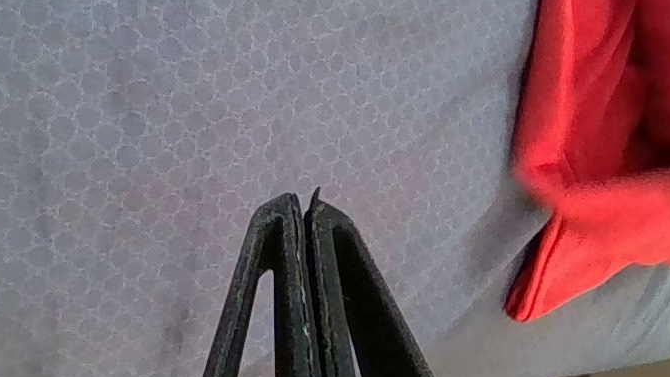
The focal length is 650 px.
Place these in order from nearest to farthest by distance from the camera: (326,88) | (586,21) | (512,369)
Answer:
(326,88), (586,21), (512,369)

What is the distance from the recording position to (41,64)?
15.3 cm

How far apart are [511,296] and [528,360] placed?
7.9cm

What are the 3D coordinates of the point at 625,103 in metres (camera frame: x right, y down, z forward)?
(0.139, -0.041, 0.343)

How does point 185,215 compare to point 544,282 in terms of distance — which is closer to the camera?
point 185,215

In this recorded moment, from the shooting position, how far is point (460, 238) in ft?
0.950

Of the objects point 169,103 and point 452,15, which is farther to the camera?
point 452,15

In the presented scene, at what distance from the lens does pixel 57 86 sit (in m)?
0.157

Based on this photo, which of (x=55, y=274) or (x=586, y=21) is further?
(x=586, y=21)

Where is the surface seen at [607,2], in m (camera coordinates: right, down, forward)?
(0.114, -0.079, 0.303)

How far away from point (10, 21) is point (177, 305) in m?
0.098

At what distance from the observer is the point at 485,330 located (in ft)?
1.138

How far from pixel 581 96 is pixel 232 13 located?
0.187m

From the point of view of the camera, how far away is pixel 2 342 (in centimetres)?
16.6

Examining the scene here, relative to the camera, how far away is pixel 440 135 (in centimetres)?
26.4

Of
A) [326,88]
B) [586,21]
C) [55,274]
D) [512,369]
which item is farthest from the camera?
[512,369]

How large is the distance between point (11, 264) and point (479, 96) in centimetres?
19.0

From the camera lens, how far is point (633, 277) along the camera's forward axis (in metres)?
0.435

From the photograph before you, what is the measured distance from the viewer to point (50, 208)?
16.3cm

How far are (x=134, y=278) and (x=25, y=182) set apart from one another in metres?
0.046

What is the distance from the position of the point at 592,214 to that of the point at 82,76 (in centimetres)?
24.7

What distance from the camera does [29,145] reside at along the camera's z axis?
0.509ft

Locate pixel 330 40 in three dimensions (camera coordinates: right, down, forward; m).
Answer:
(-0.003, -0.047, 0.215)
